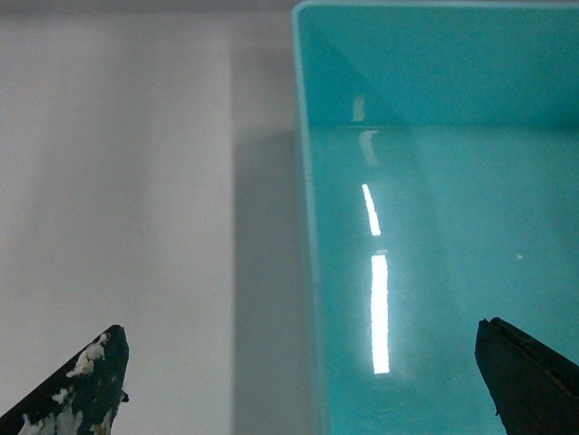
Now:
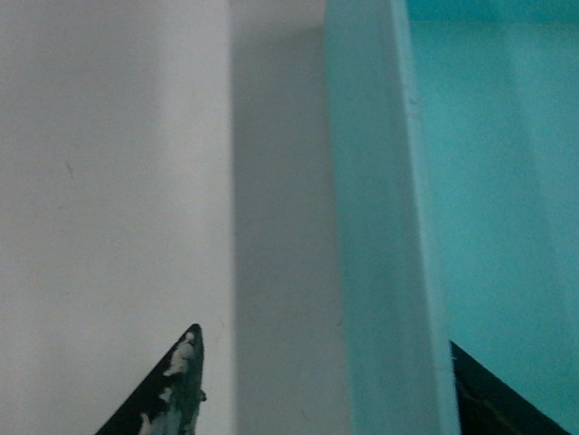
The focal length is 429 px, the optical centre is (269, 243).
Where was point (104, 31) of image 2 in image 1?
[152, 135]
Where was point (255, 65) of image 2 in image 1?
[249, 153]
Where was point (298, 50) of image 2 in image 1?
[278, 143]
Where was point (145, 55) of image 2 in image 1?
[178, 149]
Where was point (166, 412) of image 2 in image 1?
on the gripper
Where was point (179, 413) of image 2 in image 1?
on the gripper
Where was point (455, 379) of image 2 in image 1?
on the gripper
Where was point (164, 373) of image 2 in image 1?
on the gripper
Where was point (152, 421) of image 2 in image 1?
on the gripper
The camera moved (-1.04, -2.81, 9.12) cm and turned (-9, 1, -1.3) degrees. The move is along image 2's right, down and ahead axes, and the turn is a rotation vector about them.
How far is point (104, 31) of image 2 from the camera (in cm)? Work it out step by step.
In image 1: (152, 135)
Lens distortion: small
Without the rotation = (152, 135) rotated by (9, -1, 1.3) degrees = (141, 56)
Shift in x = 141 - 104 = 37 px
Pixels from centre = 141 - 269 = -128 px
Depth = (focal length * move right - pixels from centre * move ahead) / shift = (429 * (-1.04) - (-128) * 9.12) / 37 = (-446.16 - (-1167.36)) / 37 = 721.2 / 37 = 19.5 cm
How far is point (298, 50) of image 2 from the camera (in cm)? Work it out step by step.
In image 1: (278, 143)
Lens distortion: small
Without the rotation = (278, 143) rotated by (9, -1, 1.3) degrees = (274, 69)
Shift in x = 274 - 298 = -24 px
Pixels from centre = 274 - 269 = 5 px
Depth = (focal length * move right - pixels from centre * move ahead) / shift = (429 * (-1.04) - 5 * 9.12) / (-24) = (-446.16 - 45.6) / (-24) = -491.76 / (-24) = 20.5 cm
